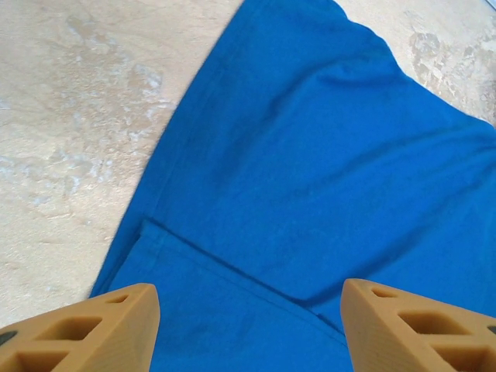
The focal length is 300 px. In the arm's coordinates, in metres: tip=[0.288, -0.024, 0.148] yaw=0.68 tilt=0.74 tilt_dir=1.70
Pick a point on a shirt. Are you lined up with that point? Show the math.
Shirt: pixel (310, 155)
Going straight down, the gripper lands at: (168, 259)
Error right in the image ~ 0.119 m
Error up in the image ~ 0.085 m
Image right, in the arm's axes = (cos(yaw), sin(yaw)) = (cos(0.68), sin(0.68)) = (0.778, 0.629)
Image up, in the arm's axes = (-sin(yaw), cos(yaw)) = (-0.629, 0.778)
Move = error right * image right + error up * image up = 0.119 * (0.778, 0.629) + 0.085 * (-0.629, 0.778) = (0.039, 0.141) m
New position = tip + move = (0.288, -0.024) + (0.039, 0.141) = (0.327, 0.117) m
Distance to move = sqrt(0.039**2 + 0.141**2) = 0.146 m
Lined up (within 0.02 m)? 0.146 >= 0.02, so no
